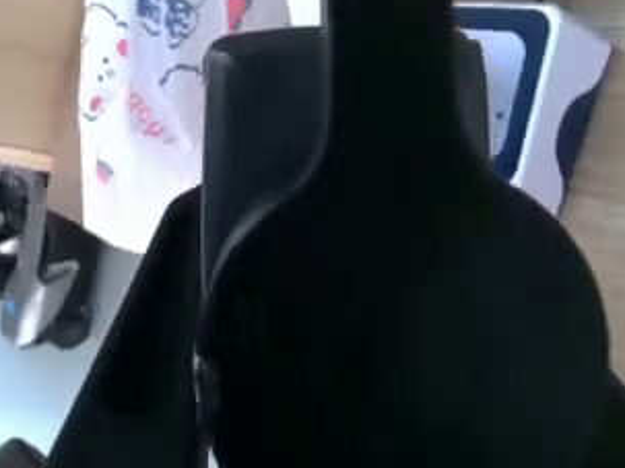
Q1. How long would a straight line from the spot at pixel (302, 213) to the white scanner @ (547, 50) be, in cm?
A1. 30.2 centimetres

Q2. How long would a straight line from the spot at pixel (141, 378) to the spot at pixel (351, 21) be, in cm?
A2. 5.0 centimetres

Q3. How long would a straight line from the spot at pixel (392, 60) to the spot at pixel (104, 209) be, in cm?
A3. 40.0 centimetres

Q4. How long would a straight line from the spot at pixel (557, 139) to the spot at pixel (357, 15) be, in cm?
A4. 31.0 centimetres

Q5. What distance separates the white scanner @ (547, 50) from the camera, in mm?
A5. 330 millimetres

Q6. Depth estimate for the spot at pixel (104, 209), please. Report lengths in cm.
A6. 43.9 centimetres

